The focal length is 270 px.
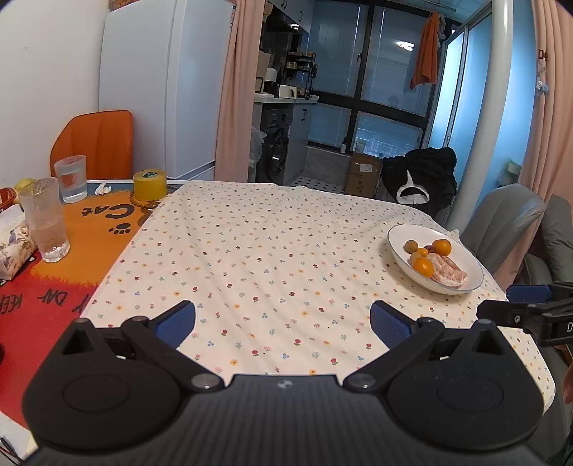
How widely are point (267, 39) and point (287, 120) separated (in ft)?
3.761

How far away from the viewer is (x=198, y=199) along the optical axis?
0.558 metres

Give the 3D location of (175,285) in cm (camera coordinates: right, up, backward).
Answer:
(-14.6, -6.1, -33.5)

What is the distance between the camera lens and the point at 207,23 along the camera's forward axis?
0.818 m

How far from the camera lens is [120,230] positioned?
1.404 ft

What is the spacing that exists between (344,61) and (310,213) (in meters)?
2.692

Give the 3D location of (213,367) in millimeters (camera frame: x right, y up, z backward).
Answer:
(-72, -130, -246)

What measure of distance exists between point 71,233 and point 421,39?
260.3 centimetres

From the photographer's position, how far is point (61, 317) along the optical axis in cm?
24.4

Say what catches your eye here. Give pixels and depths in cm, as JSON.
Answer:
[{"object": "floral cloth", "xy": [258, 251], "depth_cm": 42.3}]

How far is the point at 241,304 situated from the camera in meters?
0.328

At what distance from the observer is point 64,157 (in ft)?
2.807

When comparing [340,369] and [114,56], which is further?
[114,56]

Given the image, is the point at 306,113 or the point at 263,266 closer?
the point at 263,266

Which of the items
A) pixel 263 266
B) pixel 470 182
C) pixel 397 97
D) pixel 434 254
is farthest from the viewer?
pixel 397 97

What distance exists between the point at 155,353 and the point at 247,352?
21.9 cm

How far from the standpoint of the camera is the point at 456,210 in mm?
1265

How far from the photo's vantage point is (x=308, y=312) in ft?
1.093
